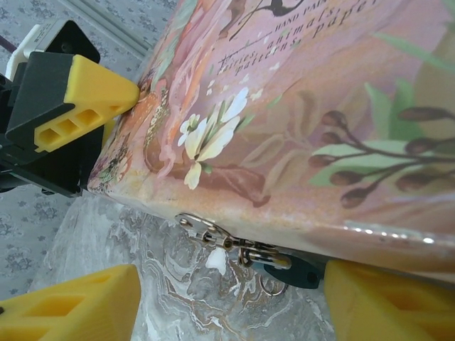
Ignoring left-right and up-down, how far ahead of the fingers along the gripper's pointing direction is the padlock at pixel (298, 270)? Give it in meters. About 0.011 meters
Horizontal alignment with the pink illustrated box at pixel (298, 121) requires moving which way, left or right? Right
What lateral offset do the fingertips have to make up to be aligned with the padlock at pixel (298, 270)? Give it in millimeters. Right 26 millimeters
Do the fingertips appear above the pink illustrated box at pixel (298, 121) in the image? No
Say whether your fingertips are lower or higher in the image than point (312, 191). Lower
